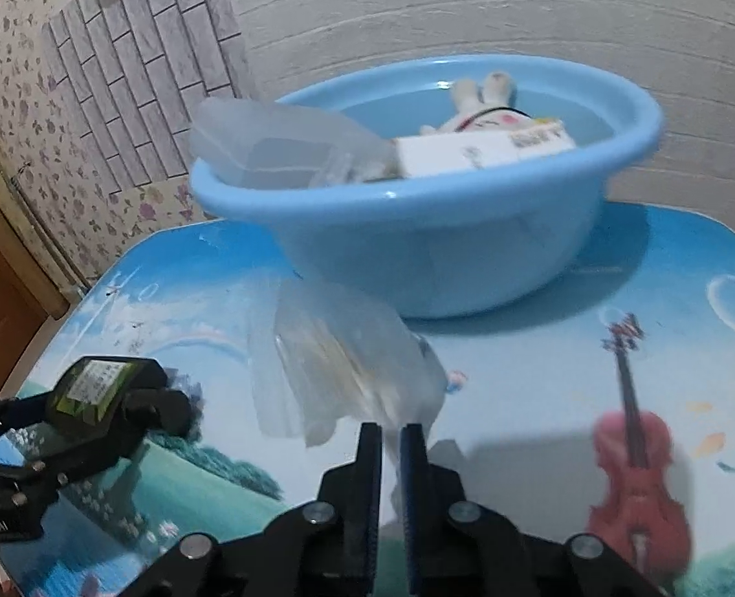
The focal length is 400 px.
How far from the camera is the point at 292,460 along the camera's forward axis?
159 millimetres

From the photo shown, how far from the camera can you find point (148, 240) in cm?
40.1

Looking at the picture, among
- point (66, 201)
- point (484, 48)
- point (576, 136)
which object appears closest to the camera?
point (576, 136)

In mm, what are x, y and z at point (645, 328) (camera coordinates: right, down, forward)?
(136, 13, 161)

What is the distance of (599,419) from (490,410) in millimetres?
47

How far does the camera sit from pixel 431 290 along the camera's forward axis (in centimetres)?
16.6

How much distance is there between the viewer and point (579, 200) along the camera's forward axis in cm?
13.9

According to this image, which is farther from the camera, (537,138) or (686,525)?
(537,138)

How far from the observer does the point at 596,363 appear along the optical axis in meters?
0.15

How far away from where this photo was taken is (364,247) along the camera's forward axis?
14.9cm

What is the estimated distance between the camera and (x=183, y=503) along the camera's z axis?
0.15 m

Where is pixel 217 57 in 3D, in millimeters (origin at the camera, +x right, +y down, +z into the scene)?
(-302, -481, 645)

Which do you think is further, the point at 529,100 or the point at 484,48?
the point at 484,48

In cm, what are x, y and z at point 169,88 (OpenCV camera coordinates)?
(-44.0, -47.0, 71.1)

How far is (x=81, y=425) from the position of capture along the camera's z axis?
0.17 m

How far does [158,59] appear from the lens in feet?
2.16

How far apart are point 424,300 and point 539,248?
5.5 centimetres

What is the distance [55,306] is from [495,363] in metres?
2.14

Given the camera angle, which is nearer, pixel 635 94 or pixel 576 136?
pixel 635 94

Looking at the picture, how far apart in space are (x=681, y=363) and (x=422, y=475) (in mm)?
144

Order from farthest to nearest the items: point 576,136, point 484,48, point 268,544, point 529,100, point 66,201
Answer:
point 66,201 > point 484,48 > point 529,100 > point 576,136 > point 268,544

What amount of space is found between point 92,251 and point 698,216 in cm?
166.0

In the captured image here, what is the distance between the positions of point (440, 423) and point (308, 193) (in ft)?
0.34
